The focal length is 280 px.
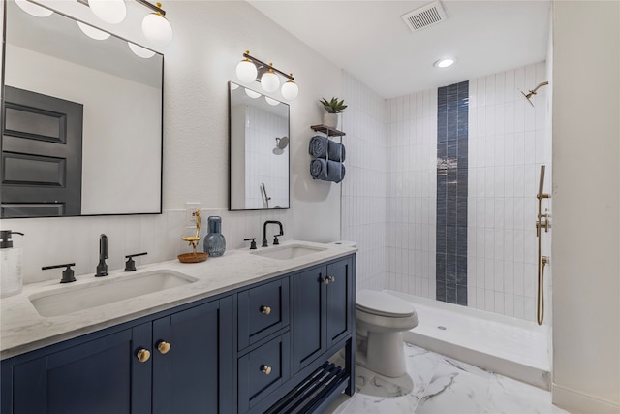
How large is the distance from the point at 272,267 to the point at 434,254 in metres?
2.35

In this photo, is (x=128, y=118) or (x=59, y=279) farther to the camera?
(x=128, y=118)

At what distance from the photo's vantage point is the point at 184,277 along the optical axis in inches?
43.9

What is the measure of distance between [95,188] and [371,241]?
248 cm

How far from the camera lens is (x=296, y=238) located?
208 cm

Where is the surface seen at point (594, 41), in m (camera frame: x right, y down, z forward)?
(1.46, -0.85, 1.43)

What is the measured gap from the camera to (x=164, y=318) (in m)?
0.81

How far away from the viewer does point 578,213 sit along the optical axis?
1.47 metres

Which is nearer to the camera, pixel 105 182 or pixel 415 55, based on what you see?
pixel 105 182

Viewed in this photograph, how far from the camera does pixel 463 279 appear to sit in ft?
9.29

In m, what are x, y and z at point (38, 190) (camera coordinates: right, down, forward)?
(-0.97, -0.06, 1.00)

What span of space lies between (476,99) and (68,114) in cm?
315

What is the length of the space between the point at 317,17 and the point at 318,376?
2247 mm

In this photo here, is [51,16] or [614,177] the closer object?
[51,16]

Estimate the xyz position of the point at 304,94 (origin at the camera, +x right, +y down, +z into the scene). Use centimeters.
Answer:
(-4, -87, 216)

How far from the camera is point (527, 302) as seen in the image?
2504 millimetres

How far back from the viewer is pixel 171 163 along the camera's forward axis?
1378 mm

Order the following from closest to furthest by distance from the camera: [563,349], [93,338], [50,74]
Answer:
[93,338] < [50,74] < [563,349]

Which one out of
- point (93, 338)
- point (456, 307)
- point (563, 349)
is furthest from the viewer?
point (456, 307)

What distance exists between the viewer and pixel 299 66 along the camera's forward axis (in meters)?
2.12

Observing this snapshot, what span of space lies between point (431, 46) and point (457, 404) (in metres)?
2.47

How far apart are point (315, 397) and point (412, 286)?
2.00 meters

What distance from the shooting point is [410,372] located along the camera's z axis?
6.37 feet
